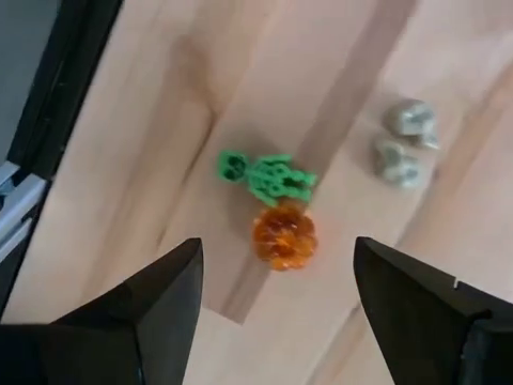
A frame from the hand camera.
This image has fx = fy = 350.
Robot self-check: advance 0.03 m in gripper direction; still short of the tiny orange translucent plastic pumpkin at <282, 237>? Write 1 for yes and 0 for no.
0
